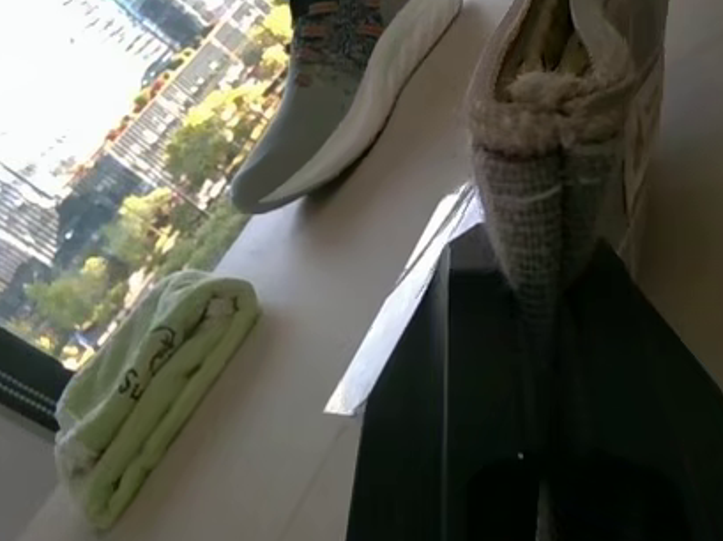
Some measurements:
Need depth of the fabric near 126,405 from the camera. -> 0.383 m
Could you tell me how long the fabric near 126,405 is in the real world? -> 0.137 m
